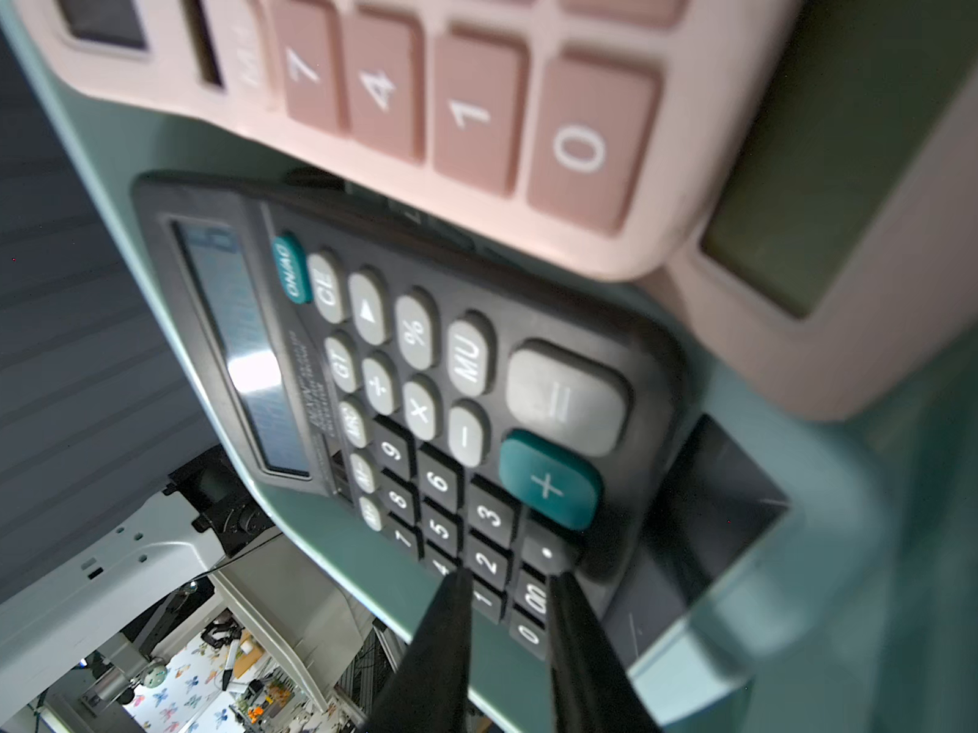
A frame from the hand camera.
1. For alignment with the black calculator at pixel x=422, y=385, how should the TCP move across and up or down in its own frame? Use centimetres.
Left 2.3 centimetres / up 3.7 centimetres.
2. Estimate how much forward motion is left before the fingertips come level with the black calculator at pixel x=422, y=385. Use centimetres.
2.6 centimetres.
